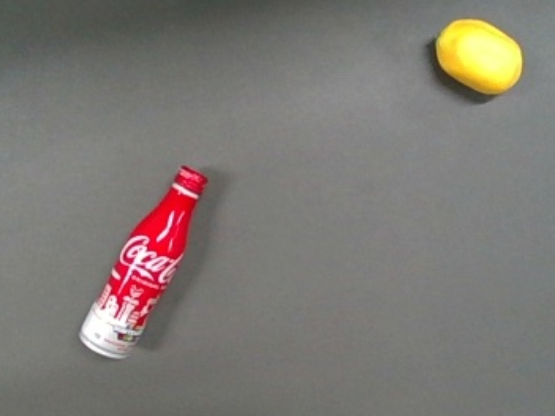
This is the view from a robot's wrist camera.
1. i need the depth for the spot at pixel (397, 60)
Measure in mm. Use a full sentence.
The z-distance from the camera to the spot at pixel (397, 60) is 591 millimetres.
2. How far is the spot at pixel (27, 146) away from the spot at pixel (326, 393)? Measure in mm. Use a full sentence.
In the real scene, the spot at pixel (27, 146) and the spot at pixel (326, 393) are separated by 383 millimetres, point to point.
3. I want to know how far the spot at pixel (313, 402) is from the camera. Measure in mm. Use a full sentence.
The depth of the spot at pixel (313, 402) is 612 millimetres.
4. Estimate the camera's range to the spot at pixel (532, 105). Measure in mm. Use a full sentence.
The depth of the spot at pixel (532, 105) is 598 millimetres.
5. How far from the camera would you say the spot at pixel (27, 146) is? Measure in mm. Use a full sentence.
Along the camera's viewing axis, the spot at pixel (27, 146) is 585 millimetres out.
